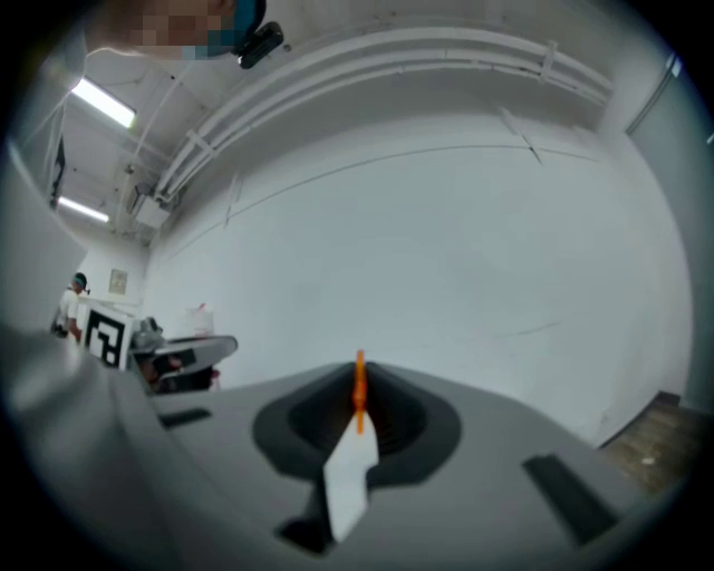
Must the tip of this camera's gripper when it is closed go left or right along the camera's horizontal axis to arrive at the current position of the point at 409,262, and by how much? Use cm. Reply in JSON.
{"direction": "right", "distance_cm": 24.2}

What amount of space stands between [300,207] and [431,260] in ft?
2.77

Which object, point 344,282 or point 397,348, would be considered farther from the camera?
point 344,282

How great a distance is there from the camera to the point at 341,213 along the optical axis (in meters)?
0.90

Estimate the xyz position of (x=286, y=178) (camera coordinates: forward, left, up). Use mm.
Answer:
(1107, 553, 782)

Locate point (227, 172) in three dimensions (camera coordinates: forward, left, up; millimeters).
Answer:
(1538, 1625, 1349)

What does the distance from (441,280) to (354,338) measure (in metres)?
0.48

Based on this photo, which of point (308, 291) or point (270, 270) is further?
point (270, 270)

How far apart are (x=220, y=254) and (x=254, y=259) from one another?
510 mm

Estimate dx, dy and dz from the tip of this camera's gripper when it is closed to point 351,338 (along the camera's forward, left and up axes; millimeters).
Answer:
(661, 25, -216)

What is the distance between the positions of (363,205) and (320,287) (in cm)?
49.6

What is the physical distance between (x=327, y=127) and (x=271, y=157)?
60.3 cm

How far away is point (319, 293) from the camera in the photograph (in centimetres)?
85.5

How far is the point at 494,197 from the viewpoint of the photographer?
67.4 cm

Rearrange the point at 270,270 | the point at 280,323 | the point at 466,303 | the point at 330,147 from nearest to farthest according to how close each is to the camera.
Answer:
the point at 466,303, the point at 280,323, the point at 270,270, the point at 330,147

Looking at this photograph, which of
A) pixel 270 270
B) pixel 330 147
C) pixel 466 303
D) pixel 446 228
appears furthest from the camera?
pixel 330 147

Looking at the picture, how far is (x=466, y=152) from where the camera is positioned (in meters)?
0.75

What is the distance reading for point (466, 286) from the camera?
2.168ft

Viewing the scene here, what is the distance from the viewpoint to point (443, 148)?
0.80 m

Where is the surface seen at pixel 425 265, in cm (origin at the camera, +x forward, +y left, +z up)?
(72.9, -30.2, 7.0)

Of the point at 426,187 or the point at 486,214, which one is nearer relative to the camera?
the point at 486,214

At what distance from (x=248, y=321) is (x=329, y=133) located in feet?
5.23

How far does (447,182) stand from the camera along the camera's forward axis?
29.93 inches

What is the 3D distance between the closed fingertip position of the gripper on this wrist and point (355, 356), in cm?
70.8

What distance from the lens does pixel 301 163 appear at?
1133 mm

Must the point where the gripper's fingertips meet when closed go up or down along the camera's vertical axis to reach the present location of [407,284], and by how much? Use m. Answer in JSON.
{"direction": "up", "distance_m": 0.038}

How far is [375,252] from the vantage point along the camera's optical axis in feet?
2.65
